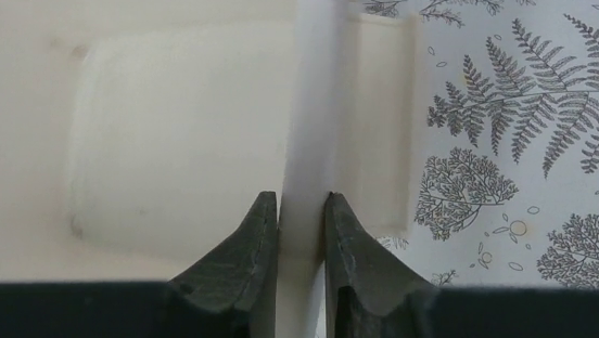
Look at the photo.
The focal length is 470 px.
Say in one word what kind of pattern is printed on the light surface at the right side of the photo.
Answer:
botanical
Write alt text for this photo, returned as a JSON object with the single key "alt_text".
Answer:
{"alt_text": "Dark gripper fingers hold a long, pale object above a cream container on a surface printed with plant drawings."}
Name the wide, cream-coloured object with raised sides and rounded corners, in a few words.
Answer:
a plastic tub
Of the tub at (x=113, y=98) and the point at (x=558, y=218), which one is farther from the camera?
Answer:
The tub at (x=113, y=98).
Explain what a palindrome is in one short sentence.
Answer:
A palindrome is a word or phrase that reads the same forwards and backwards.
